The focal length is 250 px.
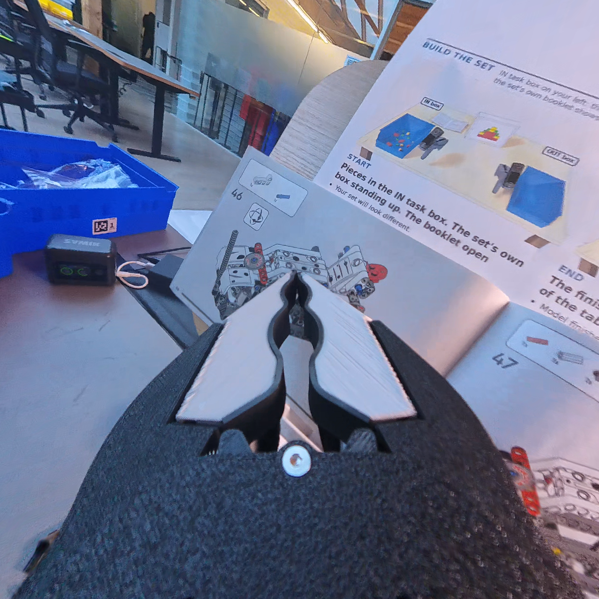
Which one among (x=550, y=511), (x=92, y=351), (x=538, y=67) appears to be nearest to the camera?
(x=550, y=511)

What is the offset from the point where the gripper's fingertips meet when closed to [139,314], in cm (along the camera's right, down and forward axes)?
(-23.8, 3.6, 22.1)

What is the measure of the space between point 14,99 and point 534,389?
2.680m

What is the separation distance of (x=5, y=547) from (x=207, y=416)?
265 millimetres

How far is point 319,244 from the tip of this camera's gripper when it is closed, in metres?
0.026

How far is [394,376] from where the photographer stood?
0.075 meters

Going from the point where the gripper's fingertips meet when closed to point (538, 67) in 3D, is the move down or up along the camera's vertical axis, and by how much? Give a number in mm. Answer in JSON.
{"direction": "up", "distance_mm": 111}

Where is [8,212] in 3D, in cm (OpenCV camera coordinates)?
(-34.6, -10.4, 29.9)

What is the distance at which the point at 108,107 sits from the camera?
9.489ft

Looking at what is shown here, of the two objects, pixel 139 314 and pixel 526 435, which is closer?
pixel 526 435

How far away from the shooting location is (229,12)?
389.3cm

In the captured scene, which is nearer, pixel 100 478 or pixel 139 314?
pixel 100 478

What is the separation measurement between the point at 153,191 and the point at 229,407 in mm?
546

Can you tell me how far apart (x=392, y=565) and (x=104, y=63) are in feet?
12.710

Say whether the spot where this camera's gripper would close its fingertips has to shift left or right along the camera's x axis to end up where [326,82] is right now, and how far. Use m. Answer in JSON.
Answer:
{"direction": "right", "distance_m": 0.019}

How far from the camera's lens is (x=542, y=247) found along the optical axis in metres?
0.131

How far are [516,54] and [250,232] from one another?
18.5 cm

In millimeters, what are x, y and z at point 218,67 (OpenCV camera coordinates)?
(-1388, -3960, 4291)

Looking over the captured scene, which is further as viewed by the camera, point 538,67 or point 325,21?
point 325,21

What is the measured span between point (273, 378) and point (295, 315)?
90mm

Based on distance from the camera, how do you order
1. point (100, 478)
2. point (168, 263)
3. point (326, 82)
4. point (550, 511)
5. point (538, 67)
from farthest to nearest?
point (168, 263) > point (326, 82) > point (538, 67) > point (550, 511) > point (100, 478)

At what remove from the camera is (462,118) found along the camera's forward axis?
0.145 metres

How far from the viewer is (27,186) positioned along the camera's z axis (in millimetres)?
417

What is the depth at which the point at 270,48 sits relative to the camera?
3740 mm

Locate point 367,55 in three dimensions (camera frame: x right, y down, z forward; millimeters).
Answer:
(850, -3040, 3133)

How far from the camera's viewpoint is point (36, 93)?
9.241 ft

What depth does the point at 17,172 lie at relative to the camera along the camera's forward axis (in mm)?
457
